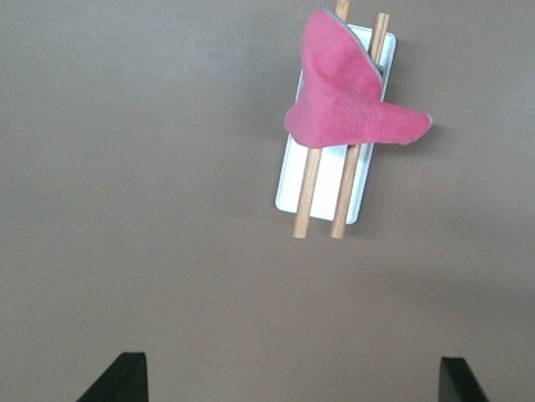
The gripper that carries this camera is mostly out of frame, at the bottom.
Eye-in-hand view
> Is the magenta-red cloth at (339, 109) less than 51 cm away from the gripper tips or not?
yes
